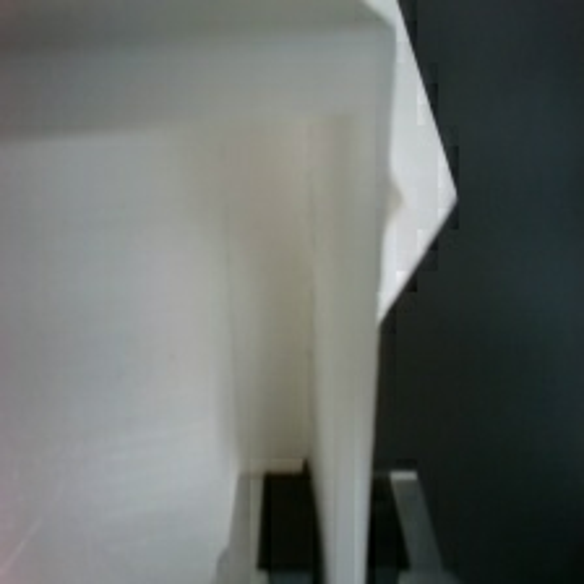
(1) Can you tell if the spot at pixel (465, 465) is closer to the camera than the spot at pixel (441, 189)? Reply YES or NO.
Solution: NO.
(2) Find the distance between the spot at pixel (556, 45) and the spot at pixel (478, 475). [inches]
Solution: 6.5
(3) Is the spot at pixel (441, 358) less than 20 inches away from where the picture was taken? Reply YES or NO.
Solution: YES.
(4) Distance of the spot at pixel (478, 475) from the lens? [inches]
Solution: 11.5
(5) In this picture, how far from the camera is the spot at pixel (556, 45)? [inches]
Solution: 8.7
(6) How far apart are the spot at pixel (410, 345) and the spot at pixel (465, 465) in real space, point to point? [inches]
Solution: 3.3
